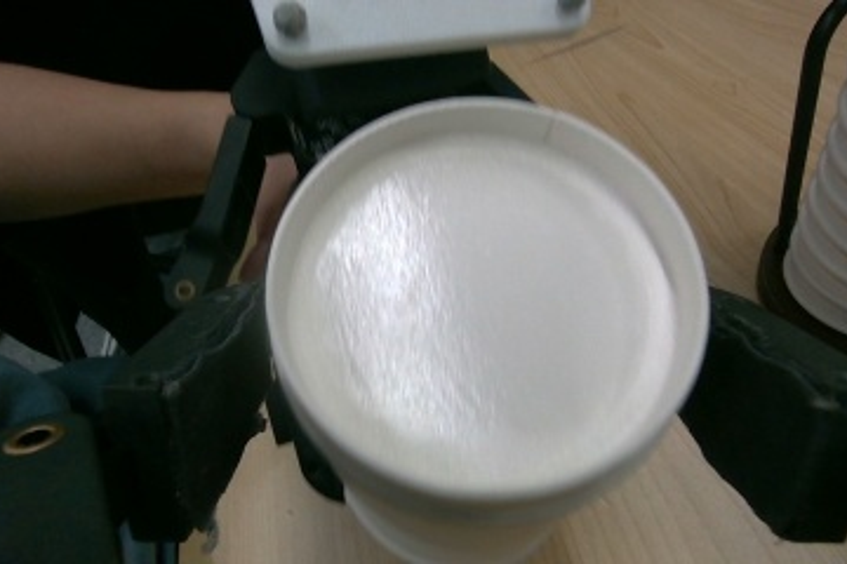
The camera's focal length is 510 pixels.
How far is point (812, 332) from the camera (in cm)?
22.4
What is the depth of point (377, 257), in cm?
8.8
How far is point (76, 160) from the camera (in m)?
0.28
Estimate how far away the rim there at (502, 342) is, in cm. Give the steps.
True span ≈ 7.0 cm
Edges: (342, 144), (616, 482)
Apparent span = √((616 - 342)² + (482 - 144)²) = 435 px
Depth = focal length × true span / apparent span = 510 × 7.0 / 435 = 8.2 cm
